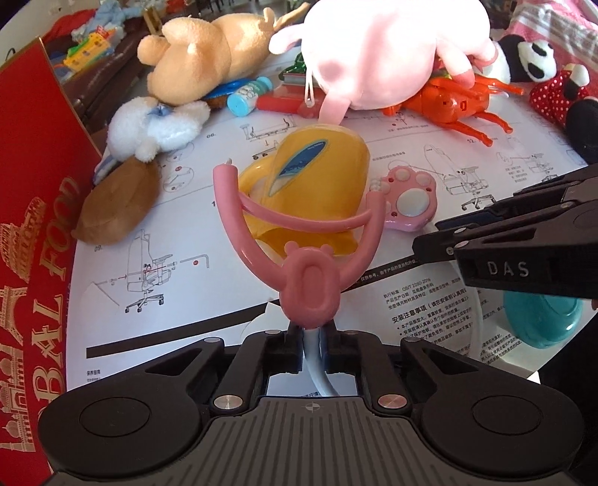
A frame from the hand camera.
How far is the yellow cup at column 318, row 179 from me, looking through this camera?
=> Approx. 164mm
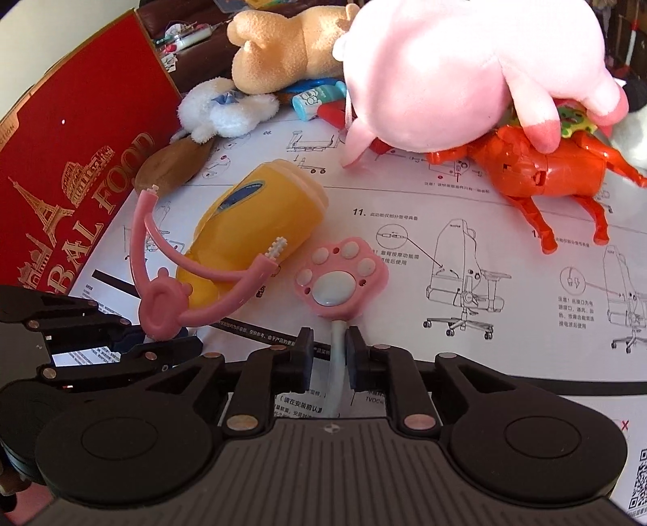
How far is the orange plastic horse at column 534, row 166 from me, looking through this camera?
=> Approx. 156mm
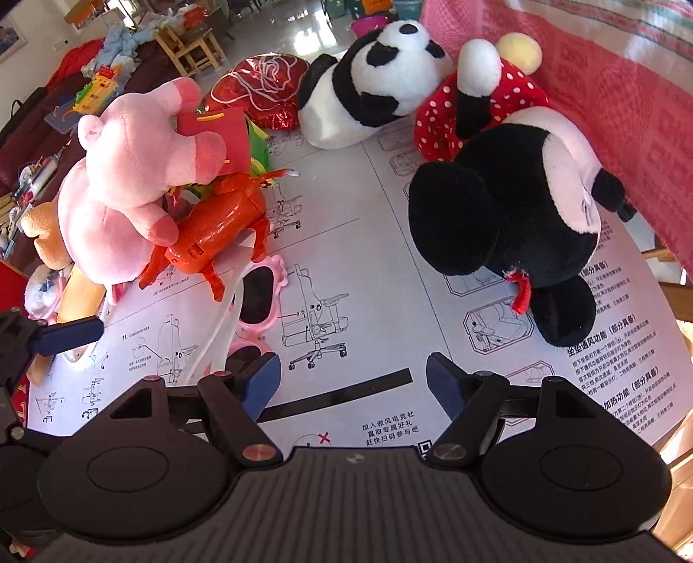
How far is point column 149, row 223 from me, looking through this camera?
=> Approx. 201mm
